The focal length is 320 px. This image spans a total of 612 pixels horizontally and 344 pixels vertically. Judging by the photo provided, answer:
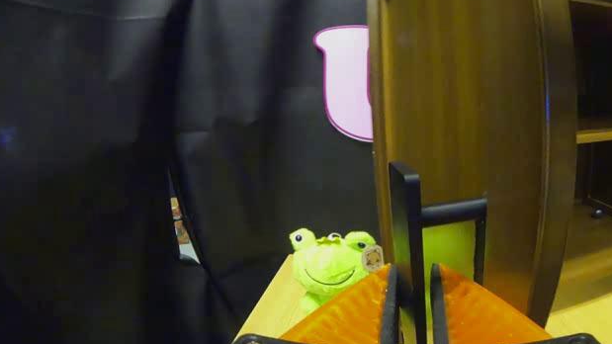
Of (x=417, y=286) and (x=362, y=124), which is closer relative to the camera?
(x=417, y=286)

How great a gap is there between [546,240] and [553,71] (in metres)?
0.073

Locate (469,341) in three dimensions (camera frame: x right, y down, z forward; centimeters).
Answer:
(4.1, 6.0, 7.3)

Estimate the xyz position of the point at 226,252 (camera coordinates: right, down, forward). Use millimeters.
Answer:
(-188, 205, 683)

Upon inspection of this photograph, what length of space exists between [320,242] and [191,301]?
379 millimetres

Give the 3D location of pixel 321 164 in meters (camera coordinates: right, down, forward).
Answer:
(0.035, -0.018, 0.700)

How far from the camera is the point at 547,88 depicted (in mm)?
77

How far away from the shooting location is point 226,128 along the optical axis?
2.015 feet

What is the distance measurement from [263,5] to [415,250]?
650 mm

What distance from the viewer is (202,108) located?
580 millimetres

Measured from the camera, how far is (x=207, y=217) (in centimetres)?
64.3

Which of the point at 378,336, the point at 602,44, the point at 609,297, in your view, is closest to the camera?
the point at 378,336

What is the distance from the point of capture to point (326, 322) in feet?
0.318

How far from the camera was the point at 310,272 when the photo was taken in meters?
0.464

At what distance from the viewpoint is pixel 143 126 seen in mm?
496

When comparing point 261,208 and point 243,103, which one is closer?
point 243,103

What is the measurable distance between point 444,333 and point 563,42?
118 mm

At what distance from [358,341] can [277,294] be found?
59.9 centimetres

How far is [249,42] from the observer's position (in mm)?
594

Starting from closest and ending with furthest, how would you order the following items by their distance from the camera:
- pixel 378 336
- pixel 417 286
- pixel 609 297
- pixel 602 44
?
pixel 378 336 → pixel 417 286 → pixel 609 297 → pixel 602 44

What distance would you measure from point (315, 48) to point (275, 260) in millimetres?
554

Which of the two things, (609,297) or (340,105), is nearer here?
(609,297)

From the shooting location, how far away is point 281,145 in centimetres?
68.6
